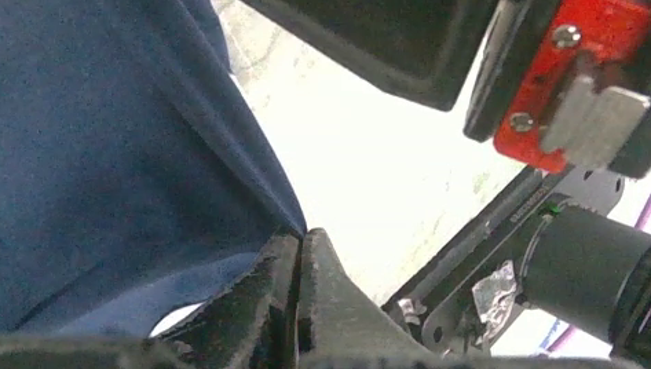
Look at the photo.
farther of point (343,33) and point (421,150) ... point (421,150)
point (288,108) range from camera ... 20 cm
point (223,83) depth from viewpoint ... 17 cm
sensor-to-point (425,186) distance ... 27 cm
